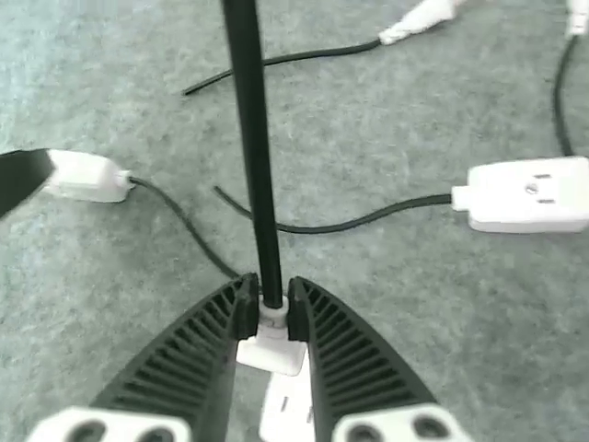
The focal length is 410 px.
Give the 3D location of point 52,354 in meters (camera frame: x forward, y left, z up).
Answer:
(0.226, 0.136, -0.072)

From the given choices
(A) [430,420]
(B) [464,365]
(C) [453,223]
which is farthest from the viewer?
(C) [453,223]

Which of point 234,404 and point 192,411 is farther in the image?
point 234,404

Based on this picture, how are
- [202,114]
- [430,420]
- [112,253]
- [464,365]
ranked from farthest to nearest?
[202,114] > [112,253] > [464,365] > [430,420]

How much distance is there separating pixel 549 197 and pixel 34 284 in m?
0.275

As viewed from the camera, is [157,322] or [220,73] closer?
[157,322]

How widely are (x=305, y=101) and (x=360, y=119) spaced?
1.43 inches

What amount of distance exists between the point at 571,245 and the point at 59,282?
0.269 meters

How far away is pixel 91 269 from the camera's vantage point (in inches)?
9.40

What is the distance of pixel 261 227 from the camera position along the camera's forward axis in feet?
0.354

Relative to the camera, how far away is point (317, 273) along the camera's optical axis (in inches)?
8.28

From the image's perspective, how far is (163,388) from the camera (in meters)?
0.083

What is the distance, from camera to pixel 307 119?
0.244 m

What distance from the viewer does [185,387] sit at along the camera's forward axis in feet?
0.275

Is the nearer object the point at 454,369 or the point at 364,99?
the point at 454,369

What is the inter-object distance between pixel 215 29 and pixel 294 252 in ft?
0.559

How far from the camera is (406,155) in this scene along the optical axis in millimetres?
223

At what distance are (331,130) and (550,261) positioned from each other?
0.129 meters

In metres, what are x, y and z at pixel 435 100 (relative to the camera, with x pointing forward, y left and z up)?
(0.230, -0.073, 0.067)

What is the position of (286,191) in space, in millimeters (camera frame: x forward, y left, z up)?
(230, 9, 16)

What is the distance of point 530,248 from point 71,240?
0.250 metres

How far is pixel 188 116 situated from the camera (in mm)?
263

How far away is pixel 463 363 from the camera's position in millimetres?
183
